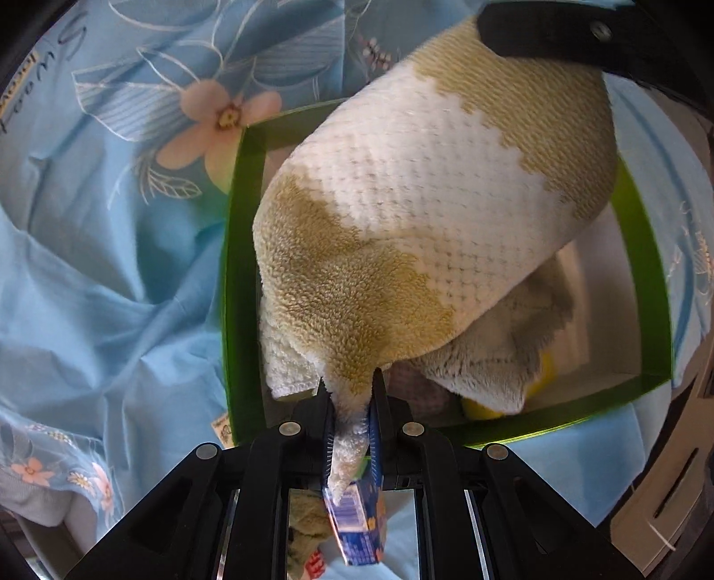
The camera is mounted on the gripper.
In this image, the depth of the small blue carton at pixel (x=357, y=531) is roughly 11.8 centimetres.
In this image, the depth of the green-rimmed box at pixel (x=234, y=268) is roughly 14.1 centimetres.
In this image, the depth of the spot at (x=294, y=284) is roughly 9.6 centimetres.
